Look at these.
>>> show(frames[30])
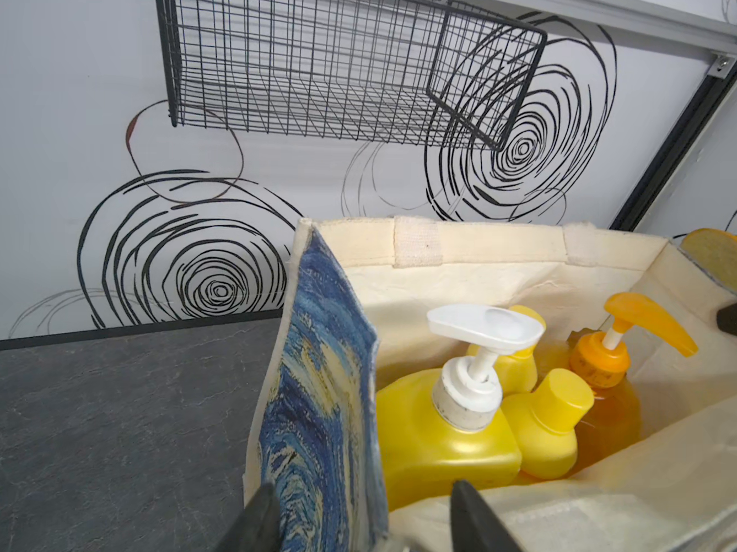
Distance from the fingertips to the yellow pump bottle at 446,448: 4.9 in.
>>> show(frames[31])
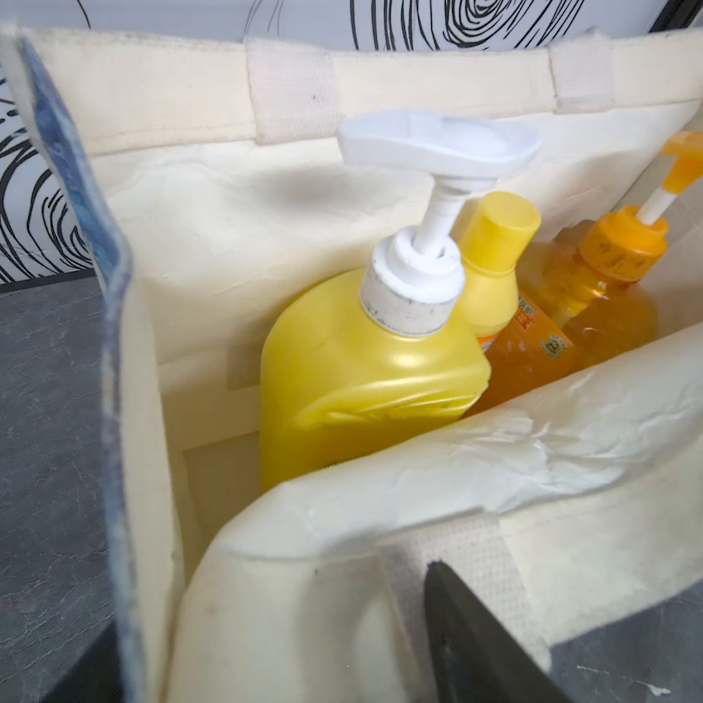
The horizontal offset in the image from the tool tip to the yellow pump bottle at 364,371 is 1.0 in to the right.
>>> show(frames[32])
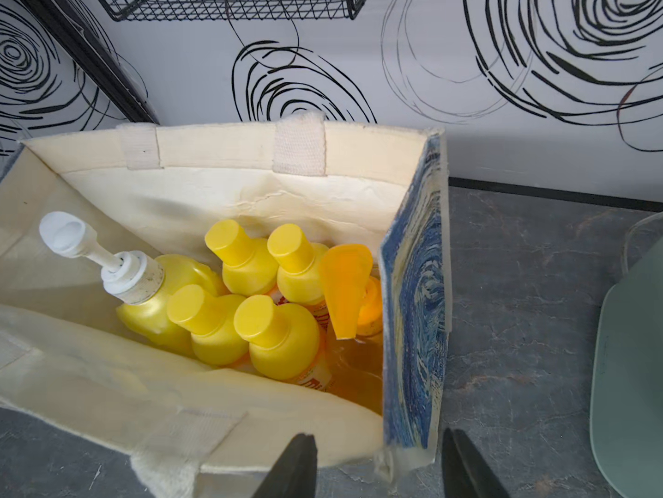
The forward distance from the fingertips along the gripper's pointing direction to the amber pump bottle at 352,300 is 3.0 in.
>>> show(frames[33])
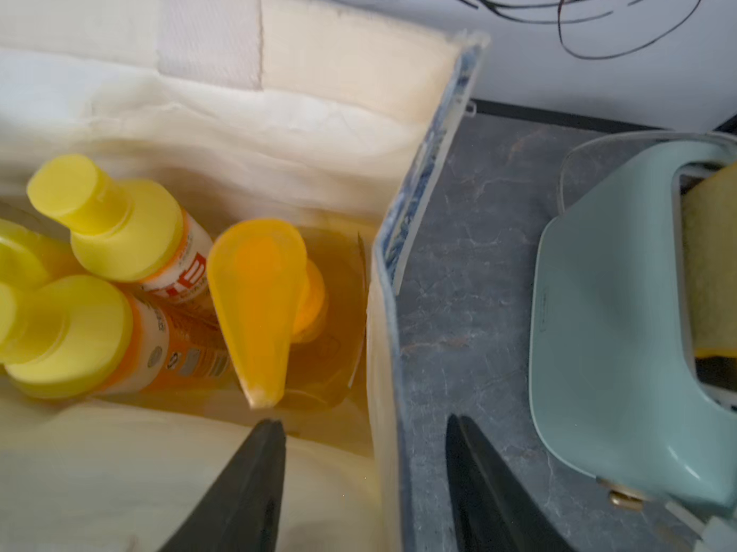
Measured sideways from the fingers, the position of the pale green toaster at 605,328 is 6.6 in to the right.
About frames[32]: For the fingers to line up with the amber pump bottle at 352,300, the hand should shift 0.6 in to the left.
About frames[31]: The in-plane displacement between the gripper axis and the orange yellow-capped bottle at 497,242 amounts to 3.5 in to the right and 2.0 in up.
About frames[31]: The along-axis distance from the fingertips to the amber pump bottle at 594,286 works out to 6.1 in.
